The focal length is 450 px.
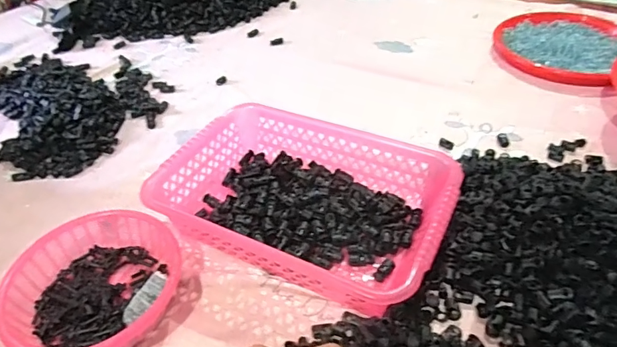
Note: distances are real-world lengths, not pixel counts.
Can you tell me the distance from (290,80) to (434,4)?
17.08 inches

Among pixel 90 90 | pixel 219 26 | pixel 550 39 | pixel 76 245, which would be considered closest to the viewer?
pixel 76 245

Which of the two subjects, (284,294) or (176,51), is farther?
(176,51)

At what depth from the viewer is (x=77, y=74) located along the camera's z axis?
0.79 meters

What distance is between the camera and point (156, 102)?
0.74m

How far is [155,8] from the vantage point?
976mm

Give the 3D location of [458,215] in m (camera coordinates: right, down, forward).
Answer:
(0.166, 0.047, 0.512)

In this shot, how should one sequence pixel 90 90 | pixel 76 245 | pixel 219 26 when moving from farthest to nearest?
pixel 219 26 → pixel 90 90 → pixel 76 245

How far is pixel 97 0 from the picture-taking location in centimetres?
99.7

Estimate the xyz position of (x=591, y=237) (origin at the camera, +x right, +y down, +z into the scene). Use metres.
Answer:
(0.265, 0.060, 0.438)

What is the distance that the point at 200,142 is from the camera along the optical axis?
21.70 inches

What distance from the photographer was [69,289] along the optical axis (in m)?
0.46

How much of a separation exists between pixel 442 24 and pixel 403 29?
82mm

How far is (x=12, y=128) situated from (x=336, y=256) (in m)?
0.58

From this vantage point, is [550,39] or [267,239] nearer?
[267,239]

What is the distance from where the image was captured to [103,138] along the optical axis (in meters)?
0.66

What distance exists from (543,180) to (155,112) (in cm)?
56.7

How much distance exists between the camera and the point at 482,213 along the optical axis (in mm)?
502

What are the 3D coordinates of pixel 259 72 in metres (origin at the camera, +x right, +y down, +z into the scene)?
(-0.092, -0.186, 0.811)

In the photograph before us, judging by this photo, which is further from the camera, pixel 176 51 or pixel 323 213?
pixel 176 51

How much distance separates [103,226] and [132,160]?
140mm

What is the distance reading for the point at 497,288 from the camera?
1.510 ft

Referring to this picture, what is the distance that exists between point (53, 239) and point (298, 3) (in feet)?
2.67
